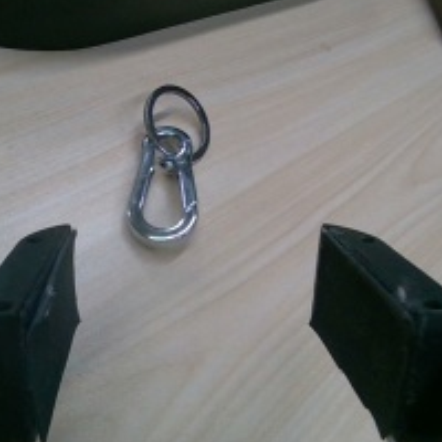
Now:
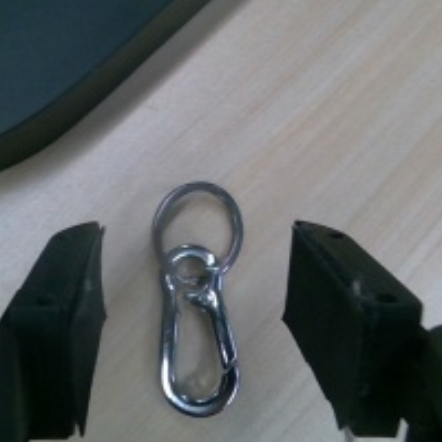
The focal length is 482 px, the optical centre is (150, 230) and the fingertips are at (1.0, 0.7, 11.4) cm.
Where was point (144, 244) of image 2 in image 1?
[135, 126]
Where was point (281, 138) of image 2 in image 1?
[242, 101]
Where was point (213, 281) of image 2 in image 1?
[184, 157]
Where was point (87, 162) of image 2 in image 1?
[100, 68]
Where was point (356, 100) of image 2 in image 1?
[295, 99]
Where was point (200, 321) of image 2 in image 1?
[167, 184]
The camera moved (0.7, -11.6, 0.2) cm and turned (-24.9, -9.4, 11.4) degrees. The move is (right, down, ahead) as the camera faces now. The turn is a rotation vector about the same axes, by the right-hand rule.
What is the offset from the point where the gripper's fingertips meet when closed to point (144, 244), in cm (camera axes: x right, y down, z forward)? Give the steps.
In image 1: (135, 126)
Lens distortion: small
Without the rotation = (135, 126) rotated by (24.9, 9.4, -11.4) degrees = (171, -136)
Parallax in y = -136 - 244 = -380 px
Pixels from centre = -136 - 230 = -366 px
Depth = (focal length × move down - pixels from centre × move ahead) / parallax = (482 × (-11.6) - (-366) × 0.2) / (-380) = (-5591.2 - (-73.2)) / (-380) = -5518 / (-380) = 14.5 cm
Right of the camera = (x - centre x) × depth / focal length = (144 - 150) × 14.5 / 482 = -0.2 cm
Down from the camera = (y - centre y) × depth / focal length = (244 - 230) × 14.5 / 482 = 0.4 cm
From the fingertips = (right, down, depth) - fingertips = (-0.2, 0.4, 14.5) - (1.0, 0.7, 11.4) = (-1.2, -0.3, 3.1) cm
Would closing now pinch that exact spot? no
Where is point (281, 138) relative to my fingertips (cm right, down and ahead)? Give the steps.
In image 1: (242, 101)
Lens distortion: small
Without the rotation = (242, 101) rotated by (24.9, 9.4, -11.4) degrees = (304, -220)
Parallax in y = -220 - 138 = -358 px
Pixels from centre = -220 - 230 = -450 px
Depth = (focal length × move down - pixels from centre × move ahead) / parallax = (482 × (-11.6) - (-450) × 0.2) / (-358) = (-5591.2 - (-90)) / (-358) = -5501.2 / (-358) = 15.4 cm
Right of the camera = (x - centre x) × depth / focal length = (281 - 150) × 15.4 / 482 = 4.2 cm
Down from the camera = (y - centre y) × depth / focal length = (138 - 230) × 15.4 / 482 = -2.9 cm
From the fingertips = (right, down, depth) - fingertips = (4.2, -2.9, 15.4) - (1.0, 0.7, 11.4) = (3.2, -3.6, 4.0) cm
Would closing now pinch that exact spot? no
